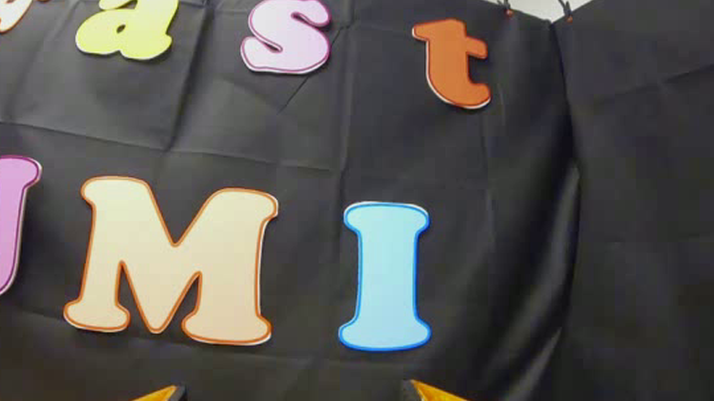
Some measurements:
The depth at the spot at pixel (251,327) is 26.8 inches.
The depth at the spot at pixel (187,0) is 32.0 inches.
The depth at the spot at pixel (308,287) is 28.6 inches.
The depth at the spot at pixel (401,170) is 33.2 inches.
The depth at the spot at pixel (136,185) is 26.5 inches.
The depth at the spot at pixel (173,139) is 28.6 inches.
